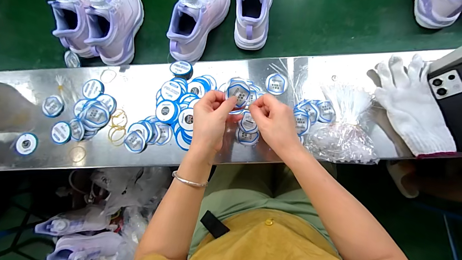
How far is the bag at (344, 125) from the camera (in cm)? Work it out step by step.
Opposite edges: (340, 82), (340, 162)
Actual size ~ 16.3 cm
Size in pixels = 162 - 82 = 80 px
Focal length ~ 210 px
Depth = focal length * actual size / size in pixels = 210 * 16.3 / 80 = 42.8 cm
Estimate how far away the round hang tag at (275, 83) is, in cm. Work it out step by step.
Opposite edges: (265, 84), (287, 84)
Actual size ~ 5.1 cm
Size in pixels = 287 - 265 = 22 px
Depth = focal length * actual size / size in pixels = 210 * 5.1 / 22 = 48.7 cm
